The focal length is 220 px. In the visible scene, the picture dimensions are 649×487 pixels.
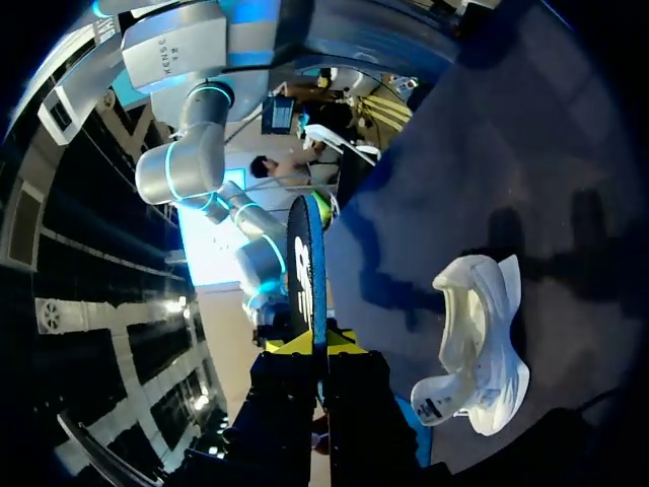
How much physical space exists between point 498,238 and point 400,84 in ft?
3.338

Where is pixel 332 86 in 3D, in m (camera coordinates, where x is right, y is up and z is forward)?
(0.084, 1.451, 1.525)

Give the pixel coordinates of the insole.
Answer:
(306, 266)

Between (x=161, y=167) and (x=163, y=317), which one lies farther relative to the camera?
(x=163, y=317)

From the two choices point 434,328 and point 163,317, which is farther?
point 163,317

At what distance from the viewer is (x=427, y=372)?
37.8cm

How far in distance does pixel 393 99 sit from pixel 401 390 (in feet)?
6.209

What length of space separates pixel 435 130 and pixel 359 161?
0.785m

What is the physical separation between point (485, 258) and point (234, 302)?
7.425ft

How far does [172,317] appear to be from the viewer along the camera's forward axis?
567.7 cm

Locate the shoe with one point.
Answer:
(477,340)

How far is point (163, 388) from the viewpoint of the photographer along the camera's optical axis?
4142 mm

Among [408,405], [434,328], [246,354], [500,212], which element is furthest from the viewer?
[246,354]

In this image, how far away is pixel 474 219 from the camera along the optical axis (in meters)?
0.266

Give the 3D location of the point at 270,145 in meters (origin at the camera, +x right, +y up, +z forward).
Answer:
(-0.629, 1.236, 2.315)

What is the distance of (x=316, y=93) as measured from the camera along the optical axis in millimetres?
2162

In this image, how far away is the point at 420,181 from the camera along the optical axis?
0.376 m

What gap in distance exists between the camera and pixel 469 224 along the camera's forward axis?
0.910 ft

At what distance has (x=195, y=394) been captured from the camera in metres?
5.626
